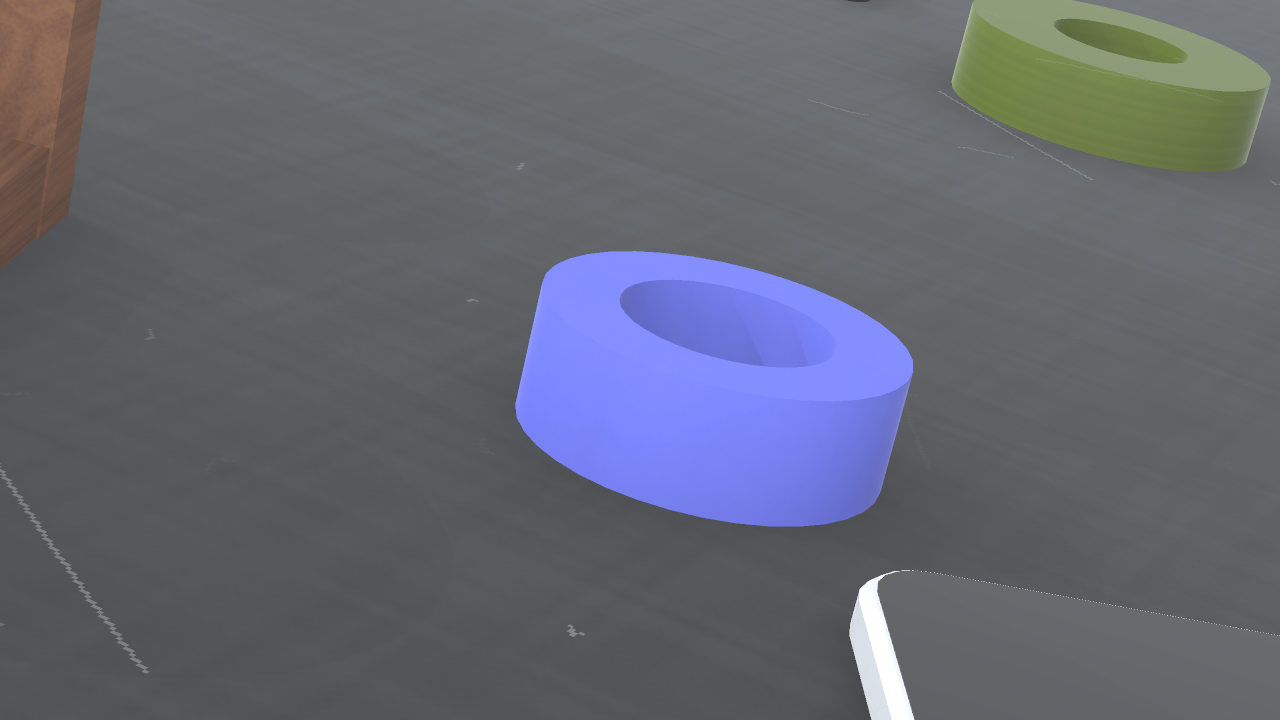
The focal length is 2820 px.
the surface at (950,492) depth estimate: 41.4 centimetres
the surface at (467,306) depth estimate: 44.3 centimetres
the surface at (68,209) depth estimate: 44.2 centimetres
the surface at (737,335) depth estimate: 42.1 centimetres
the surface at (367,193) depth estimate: 48.5 centimetres
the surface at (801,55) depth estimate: 64.9 centimetres
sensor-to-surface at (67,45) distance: 41.8 centimetres
